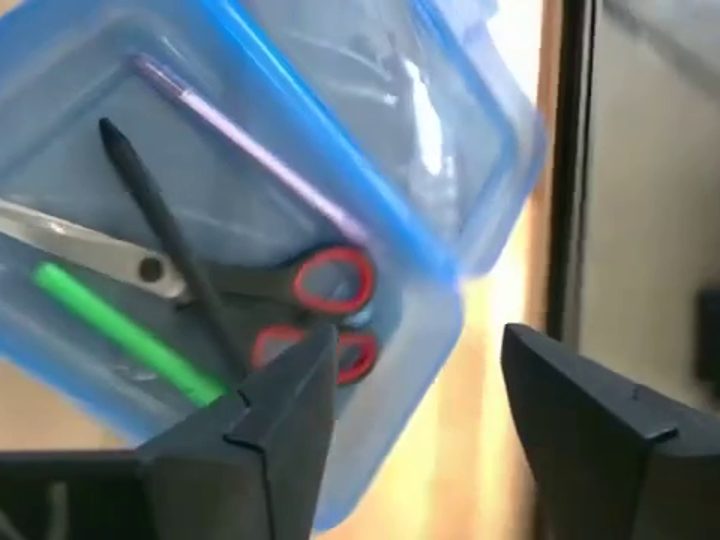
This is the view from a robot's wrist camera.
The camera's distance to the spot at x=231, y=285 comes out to 217mm.
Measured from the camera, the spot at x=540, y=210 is 346mm away.
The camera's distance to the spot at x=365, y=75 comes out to 266mm.
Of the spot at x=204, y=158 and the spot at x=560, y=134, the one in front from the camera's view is the spot at x=204, y=158.
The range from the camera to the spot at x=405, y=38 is 281mm.
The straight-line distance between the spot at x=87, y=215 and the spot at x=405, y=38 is 194mm.
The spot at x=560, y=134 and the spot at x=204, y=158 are 259mm apart.
